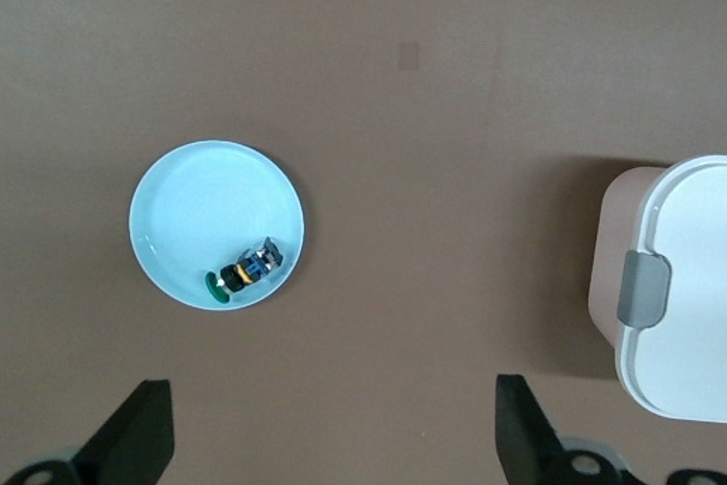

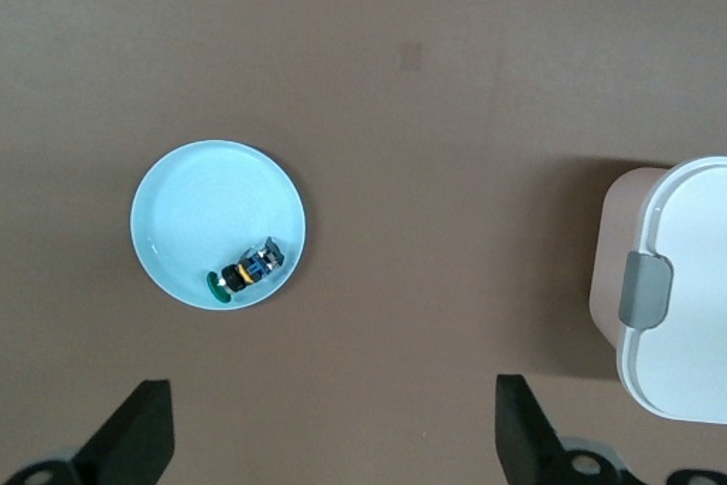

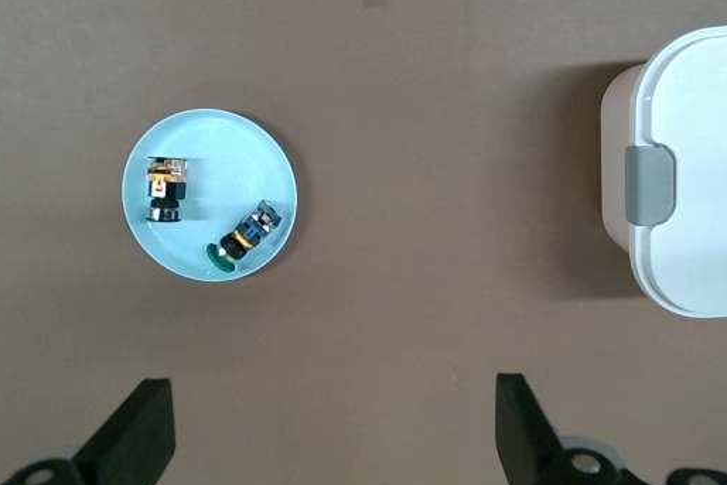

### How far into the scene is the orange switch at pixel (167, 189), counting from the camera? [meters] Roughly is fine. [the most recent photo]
0.55 metres.

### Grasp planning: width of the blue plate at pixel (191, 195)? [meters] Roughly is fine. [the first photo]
0.19 metres.

